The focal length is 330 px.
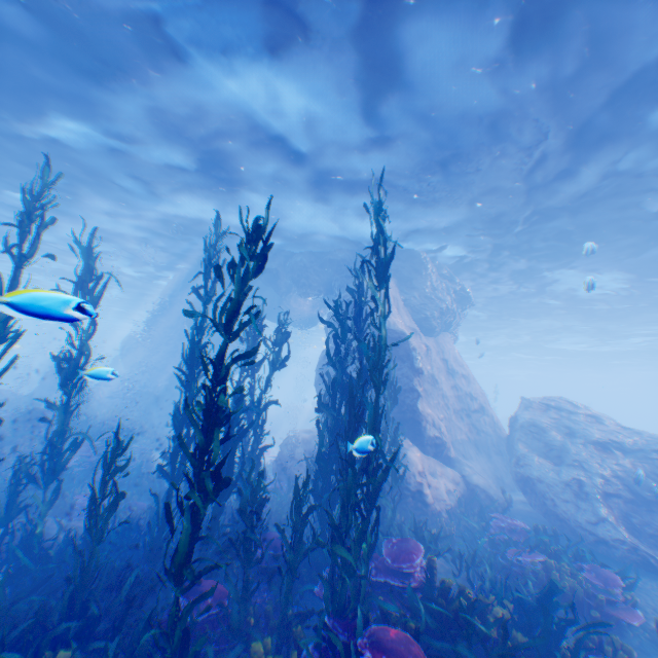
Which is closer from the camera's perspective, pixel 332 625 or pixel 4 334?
pixel 332 625

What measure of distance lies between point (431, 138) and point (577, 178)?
18.1 ft

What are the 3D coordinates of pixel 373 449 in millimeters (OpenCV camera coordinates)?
(743, 2008, 5469)

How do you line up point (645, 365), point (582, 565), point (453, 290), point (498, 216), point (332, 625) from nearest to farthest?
1. point (332, 625)
2. point (582, 565)
3. point (498, 216)
4. point (453, 290)
5. point (645, 365)

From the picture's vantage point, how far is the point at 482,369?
64.5m

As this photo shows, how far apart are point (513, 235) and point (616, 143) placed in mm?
5766

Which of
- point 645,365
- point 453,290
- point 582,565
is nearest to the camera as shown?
point 582,565

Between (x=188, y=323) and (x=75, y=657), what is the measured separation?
2049 cm

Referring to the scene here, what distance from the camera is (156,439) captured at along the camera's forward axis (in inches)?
764

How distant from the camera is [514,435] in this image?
13438 millimetres

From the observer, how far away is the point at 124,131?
11461 mm

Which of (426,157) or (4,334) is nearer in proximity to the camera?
(4,334)

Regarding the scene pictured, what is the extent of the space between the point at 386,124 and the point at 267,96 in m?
3.58

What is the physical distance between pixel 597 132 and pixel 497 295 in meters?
14.9

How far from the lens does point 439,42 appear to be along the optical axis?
761 centimetres

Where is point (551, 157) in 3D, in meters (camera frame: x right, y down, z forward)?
(7.17, -5.51, 10.59)

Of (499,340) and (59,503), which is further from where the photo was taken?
(499,340)

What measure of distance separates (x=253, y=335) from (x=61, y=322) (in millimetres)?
6700

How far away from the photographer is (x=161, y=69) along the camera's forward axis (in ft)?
29.6

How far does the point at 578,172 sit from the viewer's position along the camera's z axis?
36.3 feet

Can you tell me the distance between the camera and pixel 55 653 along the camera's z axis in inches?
167

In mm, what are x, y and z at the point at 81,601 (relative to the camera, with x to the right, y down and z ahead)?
(-3599, 3973, 4789)

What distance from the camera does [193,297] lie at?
23656 millimetres
